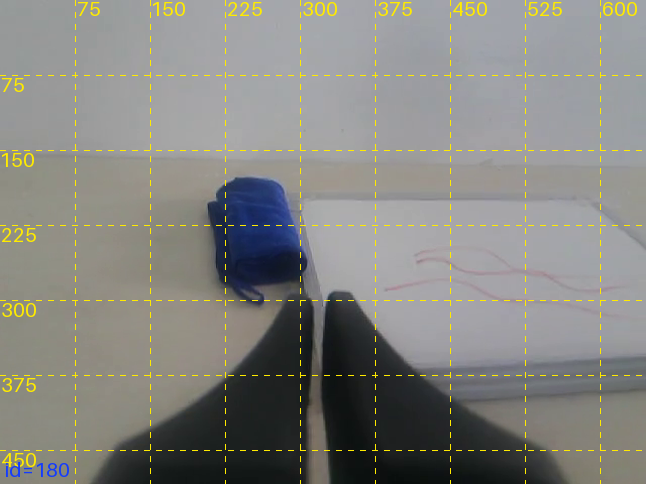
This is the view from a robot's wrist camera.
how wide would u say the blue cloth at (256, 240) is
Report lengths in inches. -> Around 3.2 inches
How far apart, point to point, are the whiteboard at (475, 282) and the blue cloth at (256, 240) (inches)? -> Around 8.3 inches
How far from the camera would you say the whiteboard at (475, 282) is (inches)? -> Around 18.6 inches
